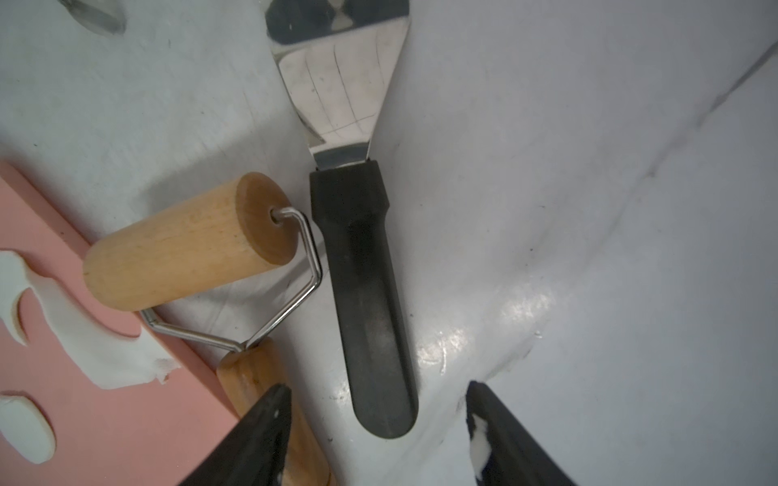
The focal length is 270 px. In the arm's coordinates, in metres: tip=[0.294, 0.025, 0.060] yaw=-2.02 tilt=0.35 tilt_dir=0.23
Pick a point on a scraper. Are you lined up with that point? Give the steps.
Scraper: at (336, 41)
Where the gripper would land: (395, 351)
Error right in the picture: about -0.028 m
Error up in the picture: about 0.122 m
Picture right, in the arm's axes = (cos(yaw), sin(yaw)) = (cos(-2.02), sin(-2.02)) = (-0.434, -0.901)
Picture up, in the arm's axes = (-sin(yaw), cos(yaw)) = (0.901, -0.434)
Move = error right * picture right + error up * picture up = -0.028 * (-0.434, -0.901) + 0.122 * (0.901, -0.434) = (0.122, -0.028) m
Goal = tip + move = (0.294, 0.025) + (0.122, -0.028) = (0.416, -0.003) m
Distance to move = sqrt(0.122^2 + (-0.028)^2) = 0.125 m
Lined up (within 0.02 m)? 0.125 >= 0.02, so no
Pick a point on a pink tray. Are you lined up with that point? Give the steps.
Pink tray: at (139, 434)
Where the gripper would land: (395, 351)
Error right in the picture: about -0.195 m
Error up in the picture: about -0.104 m
Picture right, in the arm's axes = (cos(yaw), sin(yaw)) = (cos(-2.02), sin(-2.02)) = (-0.434, -0.901)
Picture up, in the arm's axes = (-sin(yaw), cos(yaw)) = (0.901, -0.434)
Move = error right * picture right + error up * picture up = -0.195 * (-0.434, -0.901) + (-0.104) * (0.901, -0.434) = (-0.009, 0.221) m
Goal = tip + move = (0.294, 0.025) + (-0.009, 0.221) = (0.285, 0.246) m
Distance to move = sqrt((-0.009)^2 + 0.221^2) = 0.221 m
Lined up (within 0.02 m)? 0.221 >= 0.02, so no
